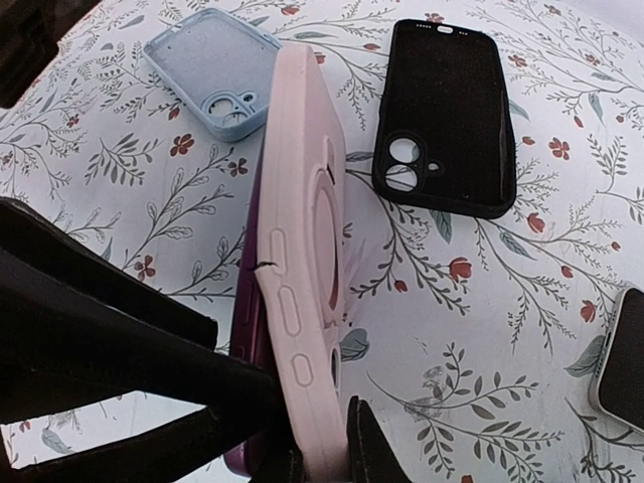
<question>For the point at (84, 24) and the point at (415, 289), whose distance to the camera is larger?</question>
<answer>point at (84, 24)</answer>
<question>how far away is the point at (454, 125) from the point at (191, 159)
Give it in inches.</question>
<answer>6.0</answer>
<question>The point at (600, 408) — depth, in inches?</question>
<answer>4.5</answer>
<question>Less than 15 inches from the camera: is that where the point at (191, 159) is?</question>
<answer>yes</answer>
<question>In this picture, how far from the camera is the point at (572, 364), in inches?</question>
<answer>5.2</answer>
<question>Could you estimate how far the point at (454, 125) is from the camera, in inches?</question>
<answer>7.0</answer>
